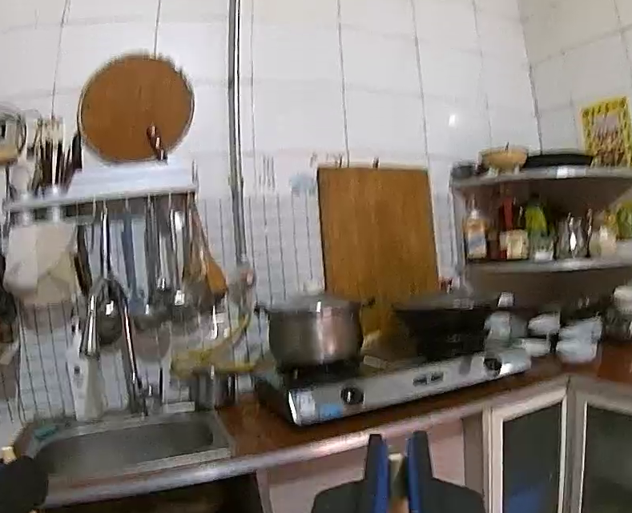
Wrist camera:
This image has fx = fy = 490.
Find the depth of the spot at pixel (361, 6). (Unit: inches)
roughly 69 inches
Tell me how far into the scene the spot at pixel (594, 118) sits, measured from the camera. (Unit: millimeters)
roughly 1739 millimeters
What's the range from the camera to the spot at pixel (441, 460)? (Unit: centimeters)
roughly 117 centimeters
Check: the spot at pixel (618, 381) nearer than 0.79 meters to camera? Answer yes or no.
no
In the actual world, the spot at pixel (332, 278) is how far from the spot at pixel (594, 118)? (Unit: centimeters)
roughly 125 centimeters
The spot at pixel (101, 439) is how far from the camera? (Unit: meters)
roughly 1.10 meters
